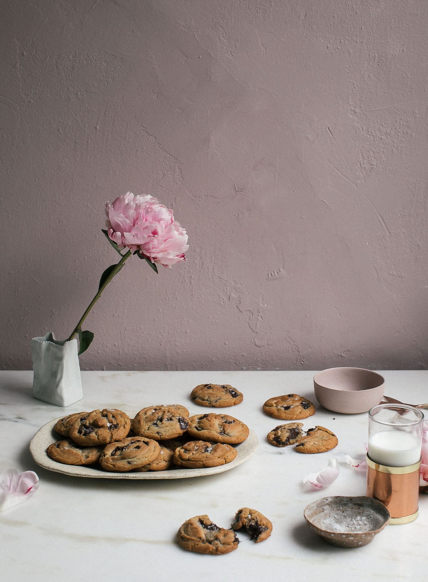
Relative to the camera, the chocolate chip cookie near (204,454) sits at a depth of 0.996 m.
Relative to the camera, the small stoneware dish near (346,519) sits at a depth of 0.898 m.
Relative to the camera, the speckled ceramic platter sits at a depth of 0.972 m.
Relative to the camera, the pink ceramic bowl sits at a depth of 1.277 m.
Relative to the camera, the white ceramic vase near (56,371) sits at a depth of 1.233 m.
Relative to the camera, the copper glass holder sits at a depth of 0.906 m.
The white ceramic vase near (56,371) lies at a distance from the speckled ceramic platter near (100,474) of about 0.302 m.
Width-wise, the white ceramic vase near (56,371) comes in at 0.075 m.
